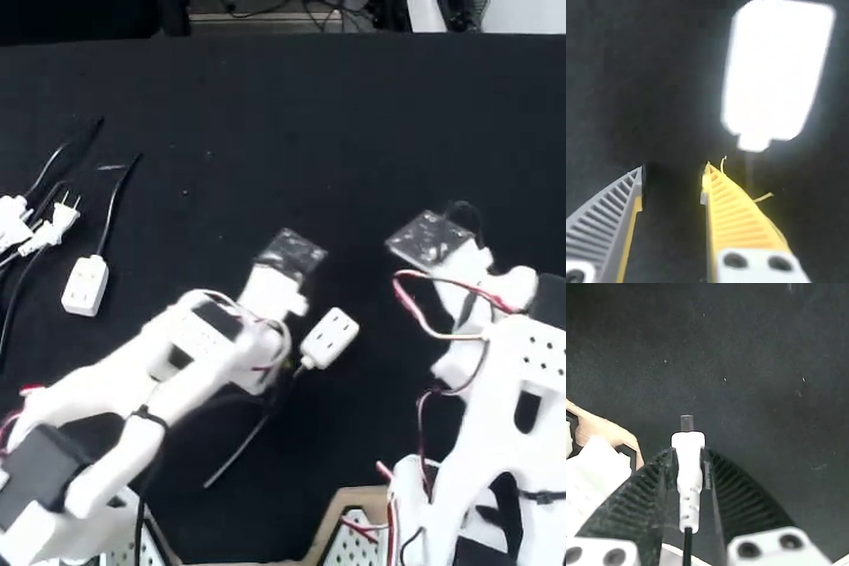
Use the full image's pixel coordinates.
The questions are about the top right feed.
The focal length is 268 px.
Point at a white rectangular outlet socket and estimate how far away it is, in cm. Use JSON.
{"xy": [777, 70], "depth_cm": 12.0}
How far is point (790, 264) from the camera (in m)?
0.072
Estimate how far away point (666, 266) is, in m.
0.135
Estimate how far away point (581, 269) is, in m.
0.068
